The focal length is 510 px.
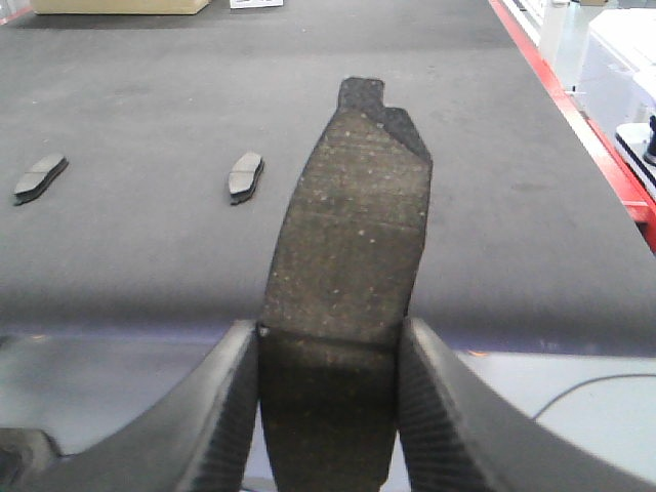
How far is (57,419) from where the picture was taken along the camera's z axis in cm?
112.0

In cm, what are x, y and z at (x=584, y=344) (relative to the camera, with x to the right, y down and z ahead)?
(25.0, 11.3, 49.6)

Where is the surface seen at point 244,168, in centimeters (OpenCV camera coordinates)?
(-10.9, -8.0, 66.4)

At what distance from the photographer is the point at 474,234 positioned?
22.12 inches

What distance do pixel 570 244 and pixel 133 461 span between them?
0.55 meters

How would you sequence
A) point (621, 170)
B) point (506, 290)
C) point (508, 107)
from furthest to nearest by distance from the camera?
point (508, 107) → point (621, 170) → point (506, 290)

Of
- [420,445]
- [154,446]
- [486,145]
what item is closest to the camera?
[154,446]

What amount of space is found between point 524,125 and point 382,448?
2.367 ft

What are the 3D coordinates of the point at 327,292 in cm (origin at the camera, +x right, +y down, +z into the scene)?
(0.0, 1.5, 11.9)

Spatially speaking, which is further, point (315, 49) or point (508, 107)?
point (315, 49)

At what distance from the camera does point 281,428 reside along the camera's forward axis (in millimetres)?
125

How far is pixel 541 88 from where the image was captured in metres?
0.86

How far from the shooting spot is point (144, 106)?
86.6cm

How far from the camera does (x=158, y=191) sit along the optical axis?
65.5 centimetres

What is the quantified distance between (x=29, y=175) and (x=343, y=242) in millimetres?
686

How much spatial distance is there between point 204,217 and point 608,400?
0.95 m

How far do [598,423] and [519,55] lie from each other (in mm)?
756

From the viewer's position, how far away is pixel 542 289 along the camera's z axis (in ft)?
1.65

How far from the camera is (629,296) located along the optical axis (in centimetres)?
49.3

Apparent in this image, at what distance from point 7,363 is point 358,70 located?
1.08m

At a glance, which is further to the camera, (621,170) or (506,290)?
(621,170)

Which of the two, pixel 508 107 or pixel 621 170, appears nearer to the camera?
pixel 621 170

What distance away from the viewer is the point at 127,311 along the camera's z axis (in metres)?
0.51
